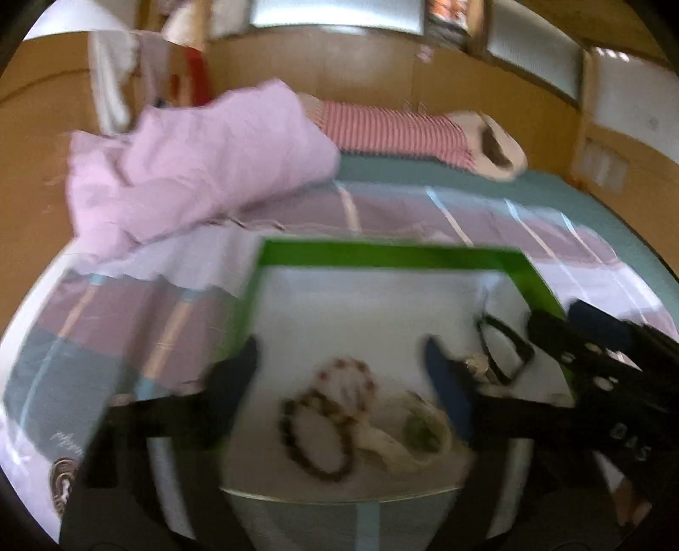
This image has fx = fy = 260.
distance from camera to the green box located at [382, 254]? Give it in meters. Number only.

0.242

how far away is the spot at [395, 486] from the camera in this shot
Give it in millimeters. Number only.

129

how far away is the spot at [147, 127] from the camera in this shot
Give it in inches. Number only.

12.7

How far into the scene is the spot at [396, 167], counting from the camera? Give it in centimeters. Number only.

67.5

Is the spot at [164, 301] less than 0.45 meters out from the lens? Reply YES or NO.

YES

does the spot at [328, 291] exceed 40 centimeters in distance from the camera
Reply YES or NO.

NO

